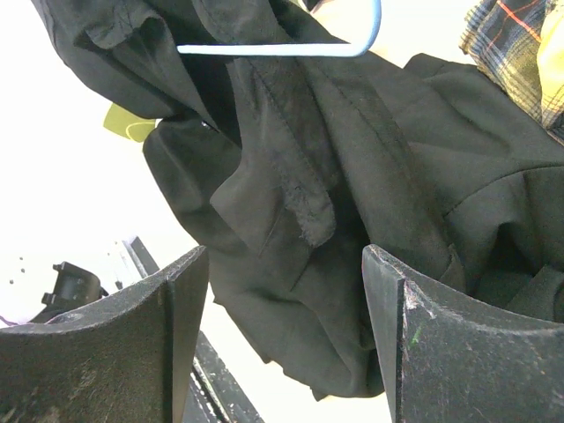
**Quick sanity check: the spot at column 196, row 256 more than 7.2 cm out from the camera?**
Yes.

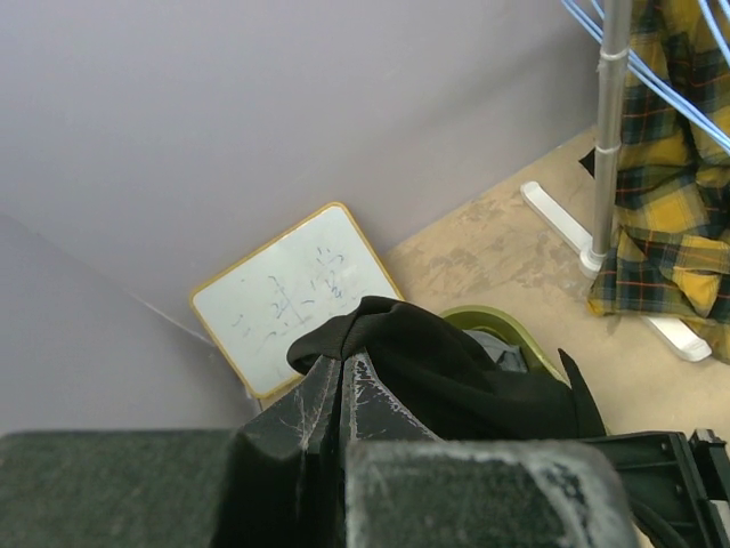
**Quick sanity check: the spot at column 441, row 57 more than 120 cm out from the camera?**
No.

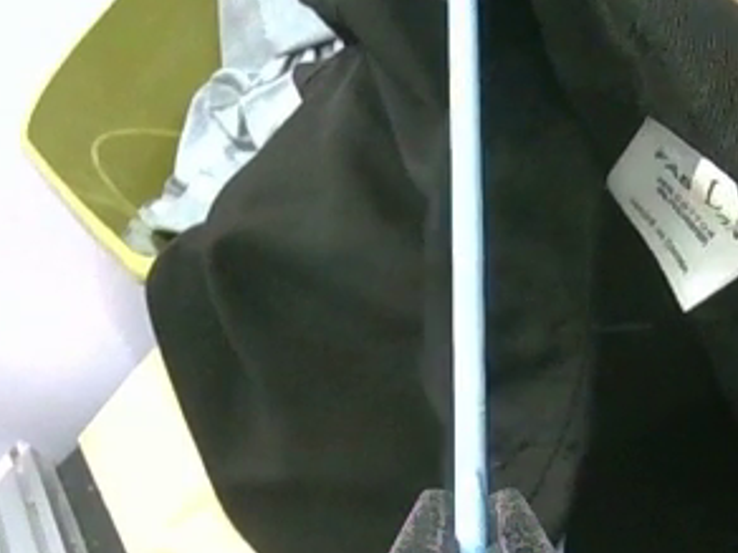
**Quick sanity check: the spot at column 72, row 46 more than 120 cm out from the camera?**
No.

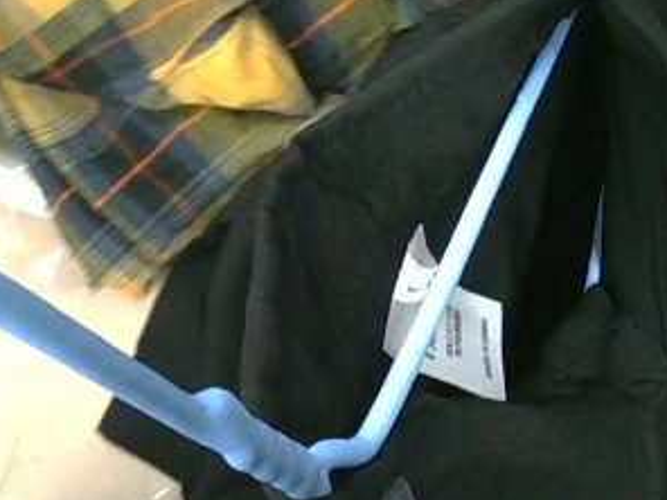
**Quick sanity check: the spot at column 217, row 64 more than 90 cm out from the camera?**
No.

